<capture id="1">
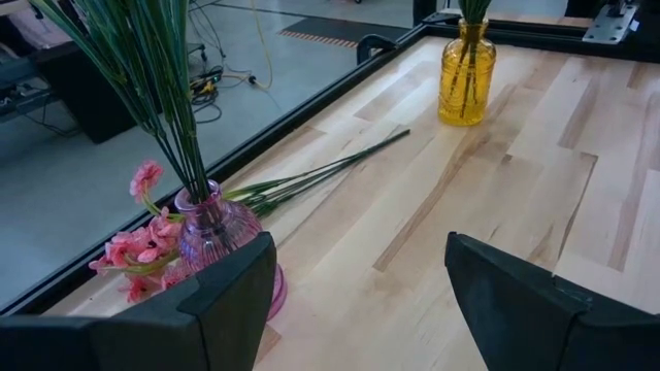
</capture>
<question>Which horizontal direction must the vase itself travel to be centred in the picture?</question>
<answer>left</answer>
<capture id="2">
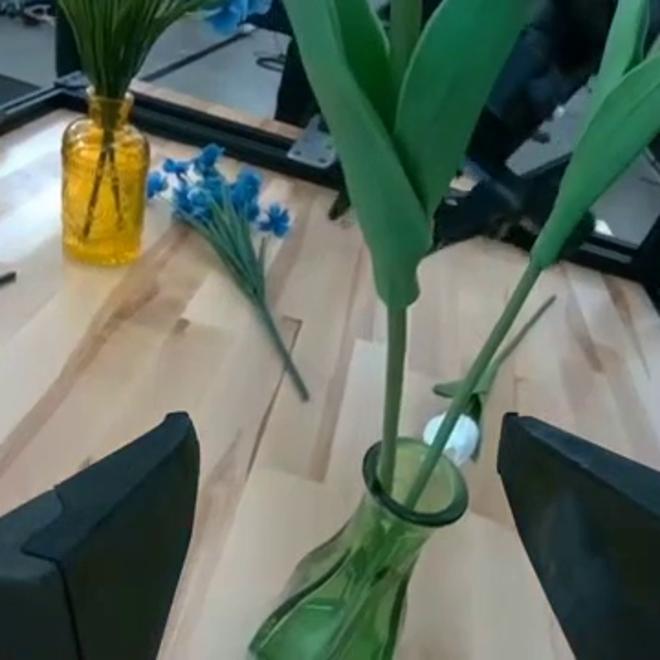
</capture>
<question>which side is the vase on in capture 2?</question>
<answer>left</answer>
